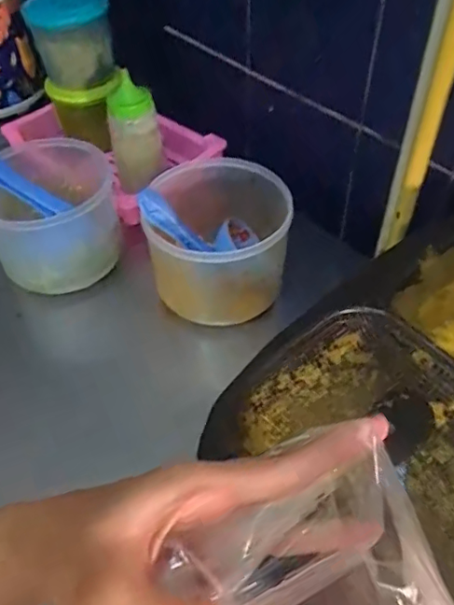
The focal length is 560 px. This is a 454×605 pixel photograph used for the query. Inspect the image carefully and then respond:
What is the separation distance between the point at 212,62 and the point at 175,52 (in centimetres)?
7.1

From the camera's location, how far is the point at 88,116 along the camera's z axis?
2.921ft

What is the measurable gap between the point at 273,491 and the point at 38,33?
32.03 inches

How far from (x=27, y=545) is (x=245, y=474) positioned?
3.71 inches

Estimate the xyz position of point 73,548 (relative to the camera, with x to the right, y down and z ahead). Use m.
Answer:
(-0.059, 0.095, 0.215)

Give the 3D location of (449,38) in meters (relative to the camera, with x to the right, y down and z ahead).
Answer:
(0.206, -0.244, 0.525)

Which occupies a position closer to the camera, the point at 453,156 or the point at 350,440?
the point at 350,440

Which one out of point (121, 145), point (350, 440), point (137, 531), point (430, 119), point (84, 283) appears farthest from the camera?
point (121, 145)

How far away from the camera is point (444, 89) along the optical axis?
563 mm

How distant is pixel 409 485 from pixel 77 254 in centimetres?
45.4

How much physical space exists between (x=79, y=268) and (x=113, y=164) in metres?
0.253

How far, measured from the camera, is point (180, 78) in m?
1.014

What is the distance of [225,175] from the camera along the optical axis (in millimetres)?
704

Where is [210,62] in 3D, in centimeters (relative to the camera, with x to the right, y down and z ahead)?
(-2.9, -41.3, 97.2)

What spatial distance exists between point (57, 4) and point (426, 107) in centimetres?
52.6

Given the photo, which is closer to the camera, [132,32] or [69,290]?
[69,290]

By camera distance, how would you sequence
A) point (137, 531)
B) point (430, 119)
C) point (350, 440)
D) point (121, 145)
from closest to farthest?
1. point (137, 531)
2. point (350, 440)
3. point (430, 119)
4. point (121, 145)

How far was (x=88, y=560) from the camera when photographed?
0.211m

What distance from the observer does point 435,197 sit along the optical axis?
2.107 ft

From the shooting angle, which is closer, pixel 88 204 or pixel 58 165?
pixel 88 204

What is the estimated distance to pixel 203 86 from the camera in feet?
3.414

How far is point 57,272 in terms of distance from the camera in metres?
0.705

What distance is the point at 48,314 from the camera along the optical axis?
0.777 m
